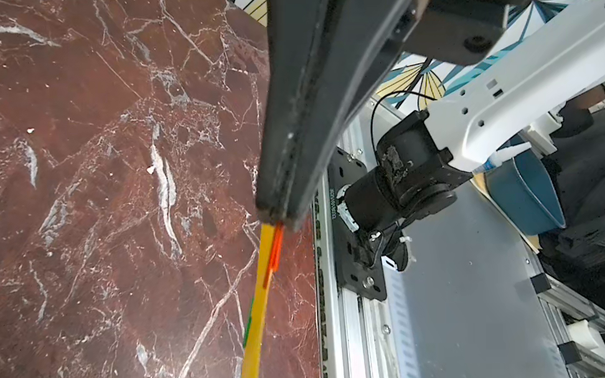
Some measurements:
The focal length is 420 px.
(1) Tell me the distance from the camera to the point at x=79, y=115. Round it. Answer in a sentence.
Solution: The z-distance from the camera to the point at x=79, y=115 is 34cm.
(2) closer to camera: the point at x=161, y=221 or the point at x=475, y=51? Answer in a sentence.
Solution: Looking at the point at x=161, y=221 and the point at x=475, y=51, what sits nearer the lens is the point at x=475, y=51.
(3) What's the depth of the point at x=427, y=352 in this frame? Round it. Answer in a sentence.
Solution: The distance from the camera to the point at x=427, y=352 is 51cm.
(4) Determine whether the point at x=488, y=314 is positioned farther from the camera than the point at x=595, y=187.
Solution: No.
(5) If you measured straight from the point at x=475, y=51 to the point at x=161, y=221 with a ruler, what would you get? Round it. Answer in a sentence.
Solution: From the point at x=475, y=51 to the point at x=161, y=221 it is 28cm.
